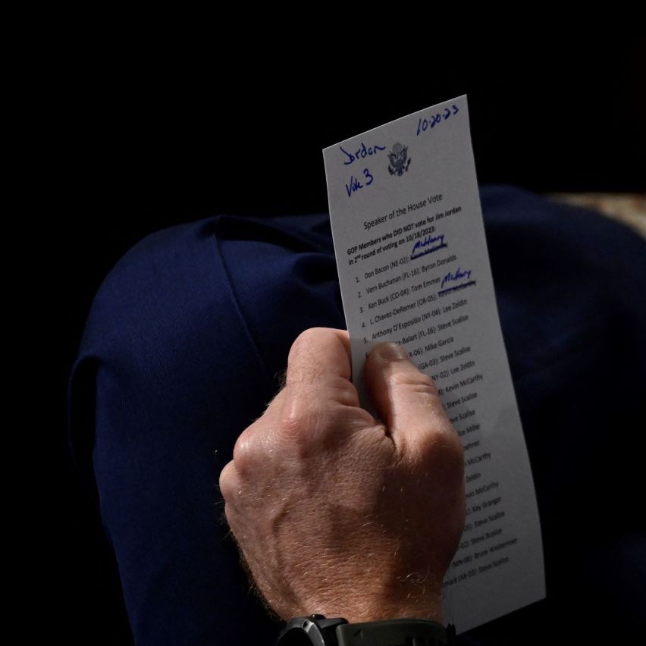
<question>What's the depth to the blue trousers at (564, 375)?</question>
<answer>81.5 cm.</answer>
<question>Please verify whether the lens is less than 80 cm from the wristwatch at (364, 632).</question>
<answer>Yes.</answer>
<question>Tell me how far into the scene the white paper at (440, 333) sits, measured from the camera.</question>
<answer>66.3 cm.</answer>
